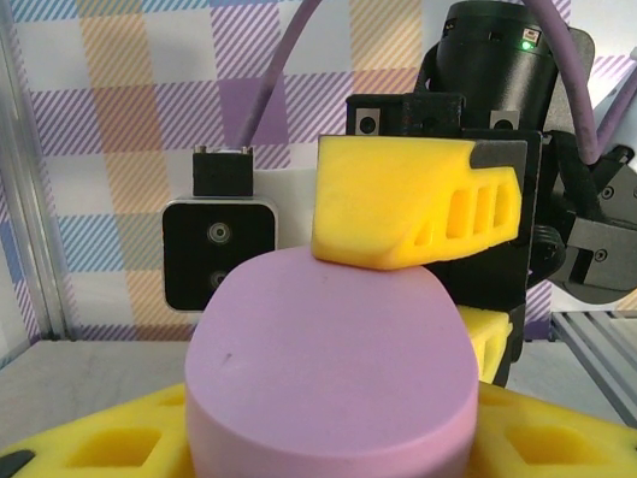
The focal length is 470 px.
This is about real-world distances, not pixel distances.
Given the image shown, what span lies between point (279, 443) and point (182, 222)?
4.96 inches

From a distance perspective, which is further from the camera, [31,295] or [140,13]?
[31,295]

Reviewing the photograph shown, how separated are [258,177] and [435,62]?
0.359 feet

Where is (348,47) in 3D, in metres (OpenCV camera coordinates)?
(0.038, -0.241, 0.586)

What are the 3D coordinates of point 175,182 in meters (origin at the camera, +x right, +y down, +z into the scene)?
(-0.201, -0.080, 0.665)

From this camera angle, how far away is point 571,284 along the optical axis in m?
0.225

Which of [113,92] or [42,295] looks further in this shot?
[42,295]

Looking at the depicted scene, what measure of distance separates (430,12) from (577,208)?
44.0 centimetres

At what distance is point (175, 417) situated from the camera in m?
0.072

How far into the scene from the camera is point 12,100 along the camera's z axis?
630mm

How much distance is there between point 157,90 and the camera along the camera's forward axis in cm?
62.8

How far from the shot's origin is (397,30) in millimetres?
575

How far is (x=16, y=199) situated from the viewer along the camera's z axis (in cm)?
66.0

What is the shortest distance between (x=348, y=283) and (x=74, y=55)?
26.93 inches

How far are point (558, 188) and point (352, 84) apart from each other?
0.421 meters

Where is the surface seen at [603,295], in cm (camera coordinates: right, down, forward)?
(13.9, 2.8, 22.7)

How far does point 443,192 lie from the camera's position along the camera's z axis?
90 millimetres

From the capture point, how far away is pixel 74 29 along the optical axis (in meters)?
0.613

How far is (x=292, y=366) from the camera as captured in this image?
0.061 m

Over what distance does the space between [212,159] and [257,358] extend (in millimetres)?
126

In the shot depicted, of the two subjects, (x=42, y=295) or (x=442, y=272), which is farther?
(x=42, y=295)

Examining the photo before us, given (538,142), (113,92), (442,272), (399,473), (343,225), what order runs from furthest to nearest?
1. (113,92)
2. (442,272)
3. (538,142)
4. (343,225)
5. (399,473)

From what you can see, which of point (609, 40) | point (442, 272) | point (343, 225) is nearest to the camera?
point (343, 225)
